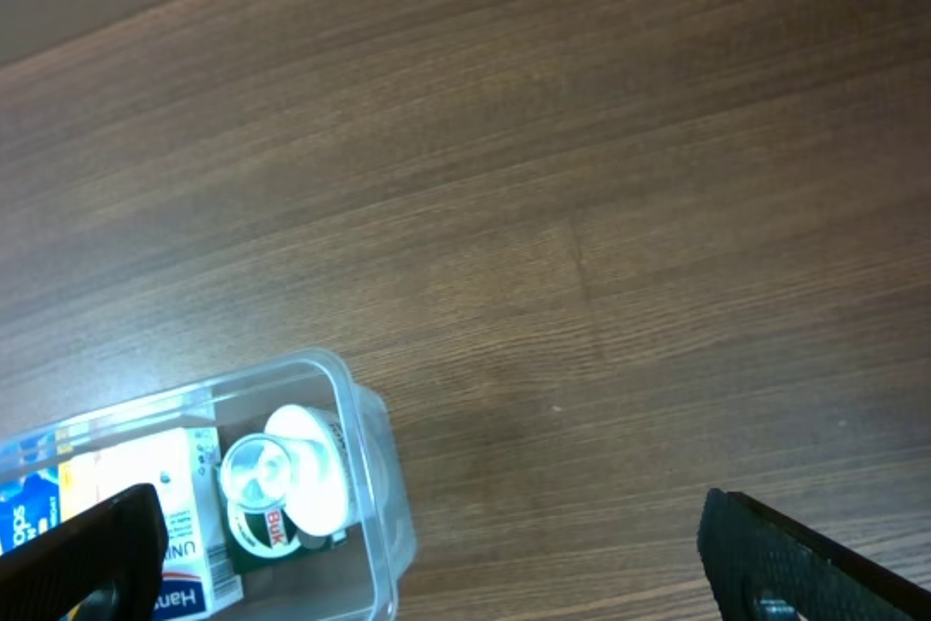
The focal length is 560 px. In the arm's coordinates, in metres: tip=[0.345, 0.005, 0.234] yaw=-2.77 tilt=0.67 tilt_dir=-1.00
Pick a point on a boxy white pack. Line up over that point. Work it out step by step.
Boxy white pack: at (169, 459)
Spot straight below the gripper: (513, 461)
Gap right in the image ≈ -0.198 m
Gap up in the image ≈ 0.000 m
Image right, in the arm's axes = (cos(yaw), sin(yaw)) = (cos(-2.77), sin(-2.77)) = (-0.932, -0.363)
Image up, in the arm's axes = (-sin(yaw), cos(yaw)) = (0.363, -0.932)
Move = gap right × image right + gap up × image up = -0.198 × (-0.932, -0.363) + 0.000 × (0.363, -0.932) = (0.185, 0.072) m
Target = tip + move = (0.345, 0.005) + (0.185, 0.072) = (0.530, 0.077) m
Distance to move = √(0.185² + 0.072²) = 0.199 m
Lined up to begin with (within 0.02 m)? 0.199 ≥ 0.02, so no
